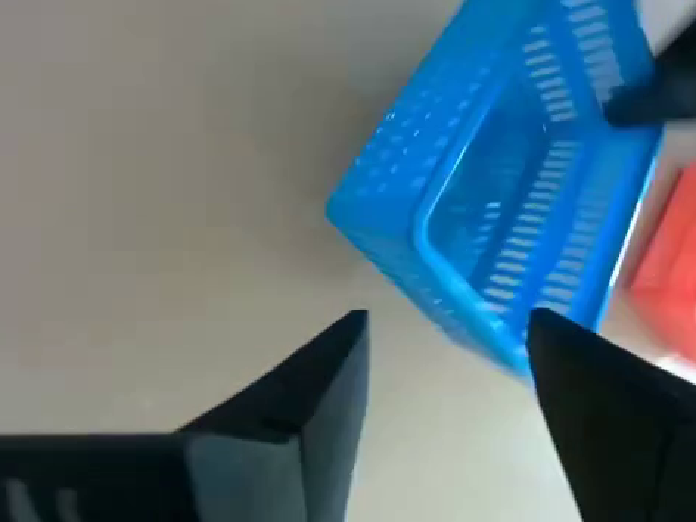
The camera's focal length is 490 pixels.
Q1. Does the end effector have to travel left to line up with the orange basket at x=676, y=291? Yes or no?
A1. No.

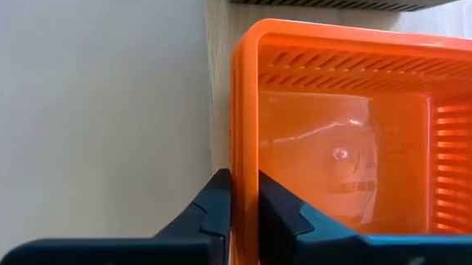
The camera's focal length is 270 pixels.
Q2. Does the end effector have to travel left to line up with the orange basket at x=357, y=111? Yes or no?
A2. No.

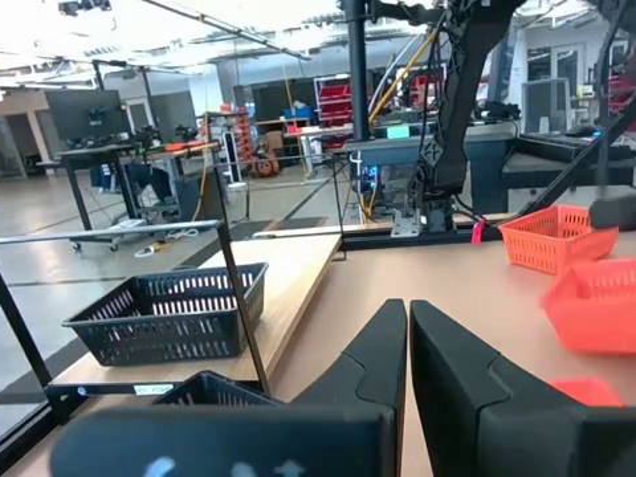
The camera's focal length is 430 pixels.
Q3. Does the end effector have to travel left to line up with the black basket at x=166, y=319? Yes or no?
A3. Yes.

